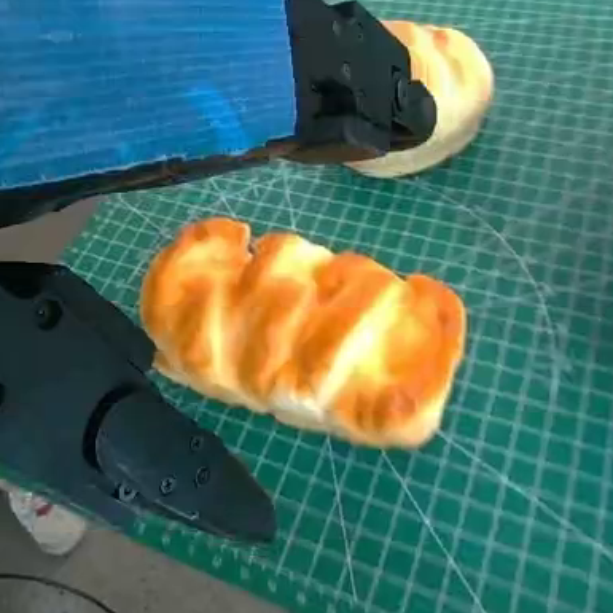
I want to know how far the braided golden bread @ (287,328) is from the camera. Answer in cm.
around 19.5cm
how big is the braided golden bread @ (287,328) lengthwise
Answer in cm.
around 10.7cm
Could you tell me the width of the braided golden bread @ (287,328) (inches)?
around 2.3in
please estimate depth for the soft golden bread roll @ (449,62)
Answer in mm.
around 251mm
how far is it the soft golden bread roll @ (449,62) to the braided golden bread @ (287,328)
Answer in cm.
around 13.2cm
